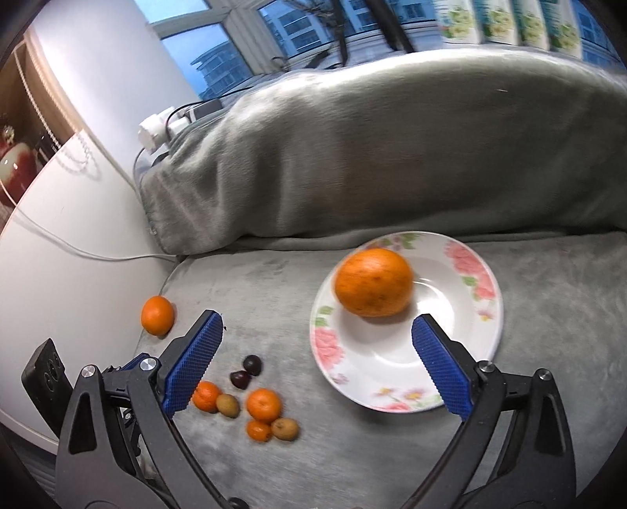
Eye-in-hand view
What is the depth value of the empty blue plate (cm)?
I can't see the empty blue plate here.

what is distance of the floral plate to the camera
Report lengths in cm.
It's roughly 15.3 centimeters from the lens.

